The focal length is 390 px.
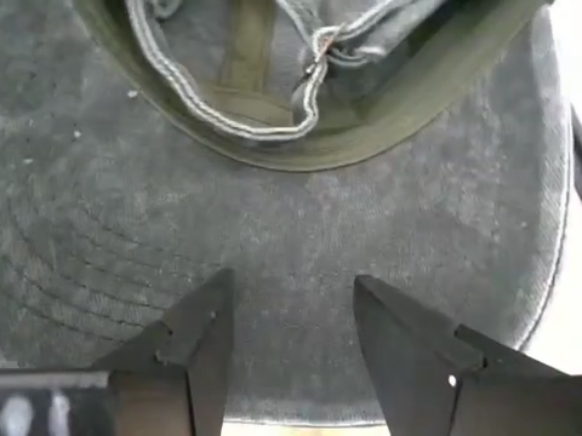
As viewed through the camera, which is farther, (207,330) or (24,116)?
(24,116)

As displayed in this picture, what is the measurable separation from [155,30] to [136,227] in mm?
61

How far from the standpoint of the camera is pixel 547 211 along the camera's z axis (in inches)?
5.50

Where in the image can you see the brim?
(289,262)

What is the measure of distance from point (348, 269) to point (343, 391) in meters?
0.034

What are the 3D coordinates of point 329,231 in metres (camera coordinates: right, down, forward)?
(0.011, 0.004, 0.121)

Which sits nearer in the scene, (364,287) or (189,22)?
(364,287)

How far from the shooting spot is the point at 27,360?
88mm

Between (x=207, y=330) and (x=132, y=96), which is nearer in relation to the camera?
(x=207, y=330)

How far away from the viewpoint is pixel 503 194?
13.9cm

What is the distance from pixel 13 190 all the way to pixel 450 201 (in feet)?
0.427

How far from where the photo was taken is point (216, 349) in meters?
0.080

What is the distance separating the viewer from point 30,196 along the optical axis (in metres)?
0.099

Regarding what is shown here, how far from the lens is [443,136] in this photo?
5.46 inches

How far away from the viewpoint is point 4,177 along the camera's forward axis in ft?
0.319

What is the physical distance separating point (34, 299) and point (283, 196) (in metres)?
0.072

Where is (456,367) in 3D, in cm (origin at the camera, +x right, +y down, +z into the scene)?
(2.6, 2.3, 6.2)

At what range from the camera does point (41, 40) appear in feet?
0.350
